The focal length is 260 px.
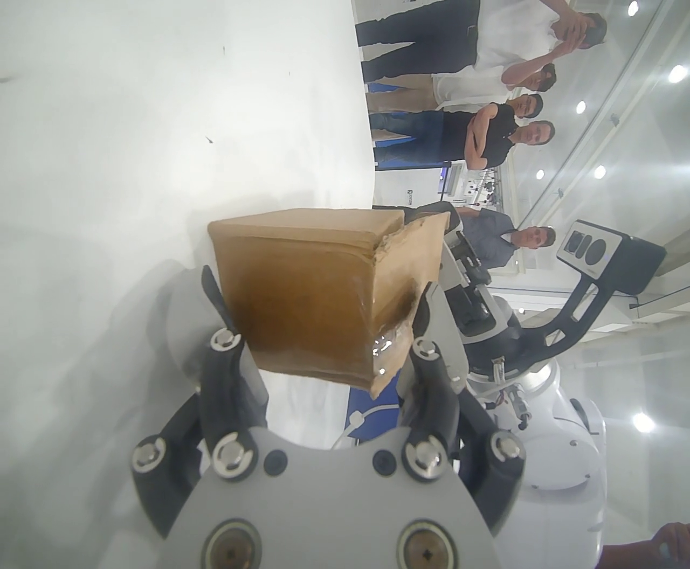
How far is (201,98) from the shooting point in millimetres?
109

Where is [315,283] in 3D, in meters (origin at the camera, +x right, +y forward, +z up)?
(-0.008, 0.107, 0.000)

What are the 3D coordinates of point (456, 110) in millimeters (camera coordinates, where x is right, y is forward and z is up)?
(926, 1912, 1333)

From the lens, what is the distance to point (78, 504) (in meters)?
0.070

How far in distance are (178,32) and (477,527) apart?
18.0cm

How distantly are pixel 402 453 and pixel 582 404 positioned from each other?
29.6cm

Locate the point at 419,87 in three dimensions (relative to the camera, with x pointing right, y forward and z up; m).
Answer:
(0.684, 2.024, 1.601)

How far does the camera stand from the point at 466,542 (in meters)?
0.046

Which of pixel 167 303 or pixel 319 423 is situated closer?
pixel 167 303

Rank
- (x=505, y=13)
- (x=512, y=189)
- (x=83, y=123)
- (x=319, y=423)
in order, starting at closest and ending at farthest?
(x=83, y=123) → (x=319, y=423) → (x=505, y=13) → (x=512, y=189)

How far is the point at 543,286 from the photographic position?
533.4 cm

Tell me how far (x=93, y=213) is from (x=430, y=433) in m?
0.115

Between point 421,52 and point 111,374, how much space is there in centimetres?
211.2

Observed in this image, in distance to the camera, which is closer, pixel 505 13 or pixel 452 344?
pixel 452 344

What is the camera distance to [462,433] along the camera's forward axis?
0.256ft

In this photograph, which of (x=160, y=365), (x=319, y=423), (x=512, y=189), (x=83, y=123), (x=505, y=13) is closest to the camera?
(x=83, y=123)

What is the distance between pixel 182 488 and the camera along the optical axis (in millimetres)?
65

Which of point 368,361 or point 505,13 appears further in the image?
point 505,13

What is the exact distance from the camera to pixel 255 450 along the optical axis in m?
0.060

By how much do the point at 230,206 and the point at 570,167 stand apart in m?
6.169

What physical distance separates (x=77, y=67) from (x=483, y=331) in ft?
0.822

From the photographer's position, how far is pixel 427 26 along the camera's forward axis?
138.4 cm

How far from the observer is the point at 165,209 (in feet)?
0.320
